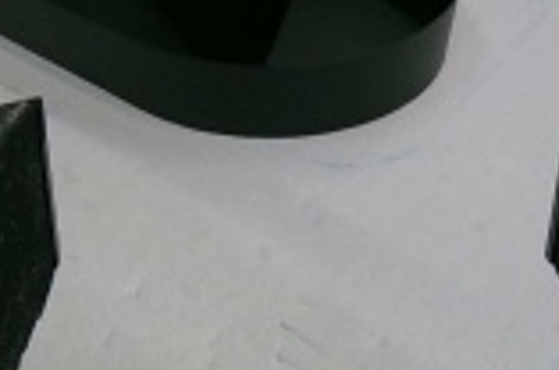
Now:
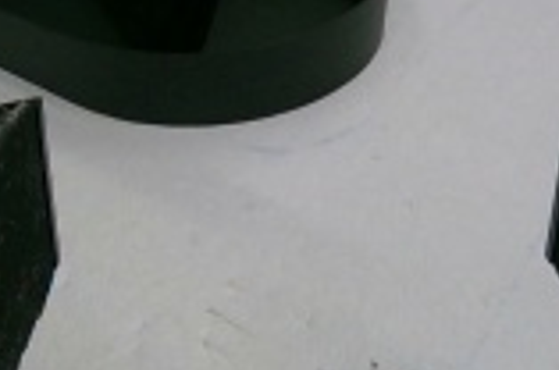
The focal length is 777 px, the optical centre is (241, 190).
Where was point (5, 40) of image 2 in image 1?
[73, 43]
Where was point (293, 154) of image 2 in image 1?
[360, 171]
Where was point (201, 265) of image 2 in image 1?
[272, 278]
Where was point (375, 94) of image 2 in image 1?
[439, 113]
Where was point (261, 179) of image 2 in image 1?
[329, 195]
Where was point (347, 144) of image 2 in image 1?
[412, 163]
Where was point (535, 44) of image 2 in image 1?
out of view
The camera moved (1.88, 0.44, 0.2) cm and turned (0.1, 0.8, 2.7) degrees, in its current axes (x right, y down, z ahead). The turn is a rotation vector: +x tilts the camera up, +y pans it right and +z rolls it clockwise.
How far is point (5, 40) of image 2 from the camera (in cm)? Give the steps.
Same point in image 1: (73, 43)
Lens distortion: small
Without the rotation = (73, 43) rotated by (-0.1, -0.8, -2.7) degrees = (55, 52)
Disparity in x = 55 − 5 = 50 px
Pixels from centre = 55 − 241 = -186 px
Depth = (focal length × move right − pixels from centre × move ahead) / disparity = (777 × 1.88 − (-186) × 0.2) / 50 = (1460.76 − (-37.2)) / 50 = 1497.96 / 50 = 30.0 cm
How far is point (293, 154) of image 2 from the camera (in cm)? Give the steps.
Same point in image 1: (360, 171)
Lens distortion: small
Without the rotation = (360, 171) rotated by (-0.1, -0.8, -2.7) degrees = (348, 167)
Disparity in x = 348 − 293 = 55 px
Pixels from centre = 348 − 241 = 107 px
Depth = (focal length × move right − pixels from centre × move ahead) / disparity = (777 × 1.88 − 107 × 0.2) / 55 = (1460.76 − 21.4) / 55 = 1439.36 / 55 = 26.2 cm
